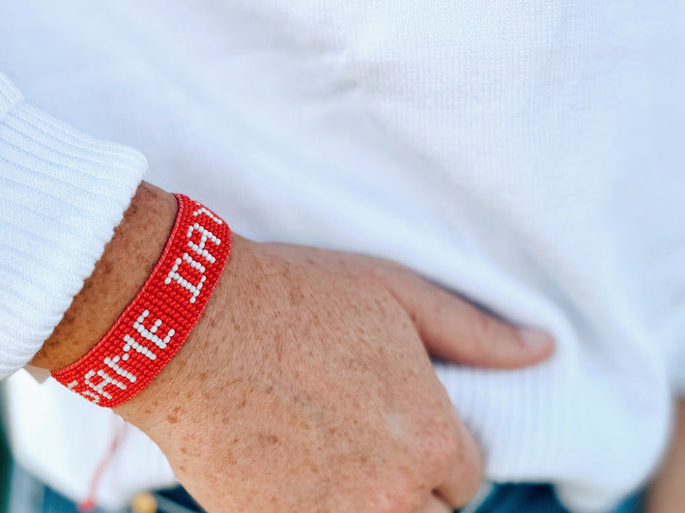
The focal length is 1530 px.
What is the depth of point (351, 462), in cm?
48.9
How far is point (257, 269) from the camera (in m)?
0.486
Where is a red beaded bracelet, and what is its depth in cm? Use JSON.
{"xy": [155, 313], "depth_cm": 46.0}
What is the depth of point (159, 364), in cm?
46.5
